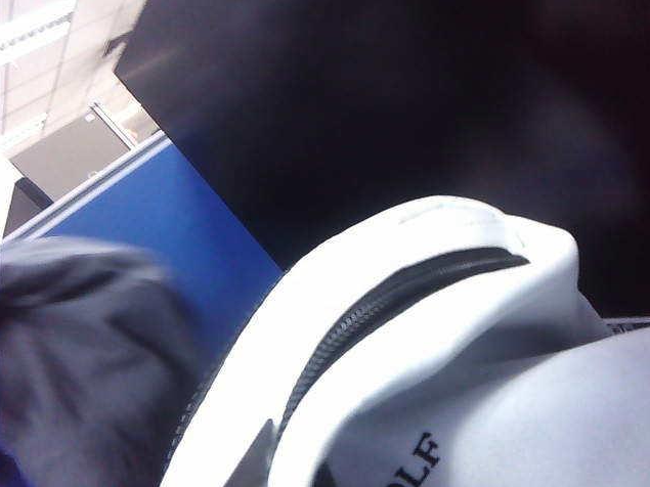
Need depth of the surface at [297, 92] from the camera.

315 mm.

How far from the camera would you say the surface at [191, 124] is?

409 mm.

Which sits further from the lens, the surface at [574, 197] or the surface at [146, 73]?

The surface at [146, 73].

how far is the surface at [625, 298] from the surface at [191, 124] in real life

351 mm.

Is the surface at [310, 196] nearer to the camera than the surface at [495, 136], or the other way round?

The surface at [495, 136].

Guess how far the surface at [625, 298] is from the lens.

275 mm.

